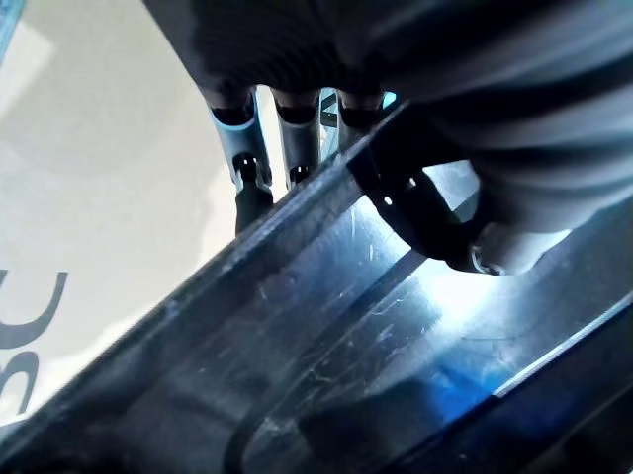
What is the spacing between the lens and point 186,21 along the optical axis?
6.6 cm

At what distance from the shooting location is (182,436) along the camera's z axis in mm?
107

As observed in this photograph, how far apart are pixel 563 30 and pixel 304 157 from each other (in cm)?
9.5

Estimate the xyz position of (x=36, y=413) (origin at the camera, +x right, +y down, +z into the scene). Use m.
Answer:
(-0.073, 0.041, 0.078)

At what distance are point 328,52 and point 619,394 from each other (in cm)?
17.8

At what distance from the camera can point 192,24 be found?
6.7cm

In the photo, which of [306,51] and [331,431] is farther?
[331,431]

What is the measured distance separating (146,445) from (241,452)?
0.110 feet

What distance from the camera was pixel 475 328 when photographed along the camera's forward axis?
131 millimetres

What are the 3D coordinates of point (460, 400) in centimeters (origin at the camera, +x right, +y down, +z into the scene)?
(6.1, 6.5, 13.8)

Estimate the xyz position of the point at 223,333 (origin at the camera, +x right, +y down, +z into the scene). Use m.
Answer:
(-0.033, 0.026, 0.103)

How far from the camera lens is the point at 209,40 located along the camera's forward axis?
0.231 ft

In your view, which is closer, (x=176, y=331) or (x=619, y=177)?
(x=619, y=177)

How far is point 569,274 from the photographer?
13.4cm

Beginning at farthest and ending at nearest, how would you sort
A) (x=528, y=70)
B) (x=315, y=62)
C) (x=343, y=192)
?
1. (x=343, y=192)
2. (x=315, y=62)
3. (x=528, y=70)

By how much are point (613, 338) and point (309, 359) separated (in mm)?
138

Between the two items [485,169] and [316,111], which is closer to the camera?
[485,169]

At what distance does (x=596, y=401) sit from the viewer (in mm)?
135

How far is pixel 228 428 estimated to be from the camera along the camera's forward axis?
4.43 inches

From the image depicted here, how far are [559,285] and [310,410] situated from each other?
0.118 meters

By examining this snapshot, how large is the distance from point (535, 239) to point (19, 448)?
0.432 ft

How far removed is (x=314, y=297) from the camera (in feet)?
0.360

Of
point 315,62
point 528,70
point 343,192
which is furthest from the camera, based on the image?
point 343,192
